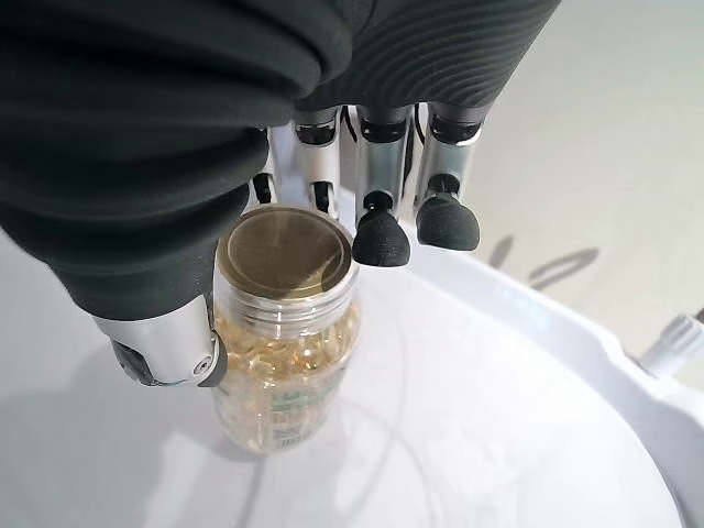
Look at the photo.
1. Estimate the camera's range to the spot at pixel (35, 266).
9.4 in.
